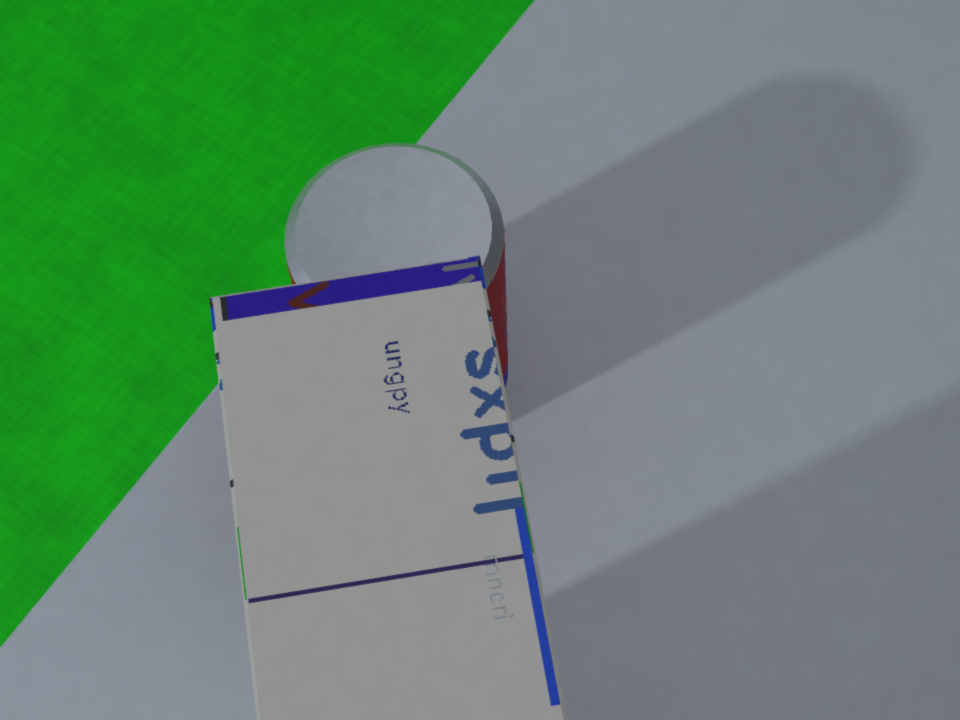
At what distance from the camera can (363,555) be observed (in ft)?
1.227

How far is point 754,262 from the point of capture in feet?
2.455

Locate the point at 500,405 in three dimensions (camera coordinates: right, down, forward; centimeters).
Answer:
(0.4, 0.9, 38.8)

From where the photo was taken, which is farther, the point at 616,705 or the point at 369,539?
the point at 616,705

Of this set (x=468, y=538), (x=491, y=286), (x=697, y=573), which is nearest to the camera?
(x=468, y=538)

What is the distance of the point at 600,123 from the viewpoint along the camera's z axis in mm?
779

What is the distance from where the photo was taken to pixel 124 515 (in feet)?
2.320

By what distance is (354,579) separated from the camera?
1.220ft

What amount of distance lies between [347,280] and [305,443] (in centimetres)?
3.9

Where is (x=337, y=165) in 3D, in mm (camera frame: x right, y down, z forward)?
(-49, -66, 644)

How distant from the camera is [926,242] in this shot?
750mm

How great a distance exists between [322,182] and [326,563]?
28.6cm

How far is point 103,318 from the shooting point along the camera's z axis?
1.543 m

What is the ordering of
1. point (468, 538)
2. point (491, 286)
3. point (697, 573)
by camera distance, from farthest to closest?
point (697, 573) → point (491, 286) → point (468, 538)

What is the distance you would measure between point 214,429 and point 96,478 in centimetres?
78.6

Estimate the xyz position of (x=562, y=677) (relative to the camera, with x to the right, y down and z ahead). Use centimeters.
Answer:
(2.9, 11.3, 67.5)

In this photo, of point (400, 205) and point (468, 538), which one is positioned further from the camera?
point (400, 205)

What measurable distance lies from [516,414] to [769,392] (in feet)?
0.319

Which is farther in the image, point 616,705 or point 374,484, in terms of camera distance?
point 616,705

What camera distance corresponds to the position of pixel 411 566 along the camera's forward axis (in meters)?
0.373

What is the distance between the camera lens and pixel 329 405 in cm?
38.9

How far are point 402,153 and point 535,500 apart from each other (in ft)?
0.475

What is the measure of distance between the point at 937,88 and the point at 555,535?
0.833ft
